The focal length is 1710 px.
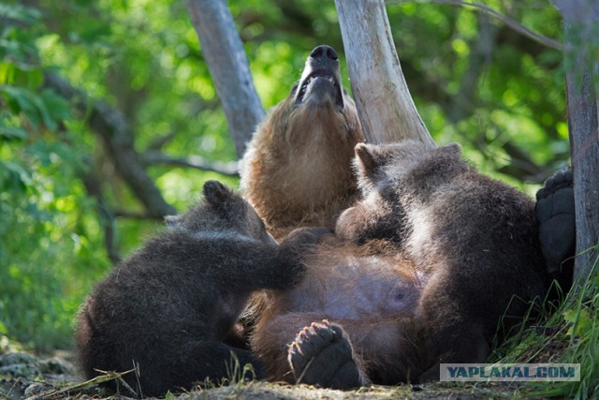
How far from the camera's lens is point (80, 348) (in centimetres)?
930

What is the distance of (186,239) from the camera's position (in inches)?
392

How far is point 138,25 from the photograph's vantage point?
83.9 ft

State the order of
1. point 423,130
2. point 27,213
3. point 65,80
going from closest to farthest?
1. point 423,130
2. point 27,213
3. point 65,80

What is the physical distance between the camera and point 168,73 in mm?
28234

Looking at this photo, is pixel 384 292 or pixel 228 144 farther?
pixel 228 144

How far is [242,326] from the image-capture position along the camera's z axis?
1064cm

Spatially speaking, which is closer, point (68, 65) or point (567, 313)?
point (567, 313)

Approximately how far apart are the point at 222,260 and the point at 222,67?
569 centimetres

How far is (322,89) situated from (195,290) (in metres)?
3.74

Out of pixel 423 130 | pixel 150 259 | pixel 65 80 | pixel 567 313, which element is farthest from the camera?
pixel 65 80

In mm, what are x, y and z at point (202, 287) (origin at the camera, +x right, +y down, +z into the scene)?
(-526, 473, 9297)

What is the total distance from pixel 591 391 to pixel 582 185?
1.49 m

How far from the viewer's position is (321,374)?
794 centimetres

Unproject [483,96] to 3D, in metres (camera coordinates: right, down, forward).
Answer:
(3.02, -1.70, 28.08)

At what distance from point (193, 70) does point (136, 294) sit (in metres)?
17.9

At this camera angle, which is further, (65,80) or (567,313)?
(65,80)

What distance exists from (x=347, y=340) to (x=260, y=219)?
336 centimetres

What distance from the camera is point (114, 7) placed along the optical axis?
24.8m

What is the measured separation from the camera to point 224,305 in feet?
31.1

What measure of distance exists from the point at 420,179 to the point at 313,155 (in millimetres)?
2787

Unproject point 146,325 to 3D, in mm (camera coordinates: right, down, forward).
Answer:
(-783, 642, 8758)

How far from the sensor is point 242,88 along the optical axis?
15.2m
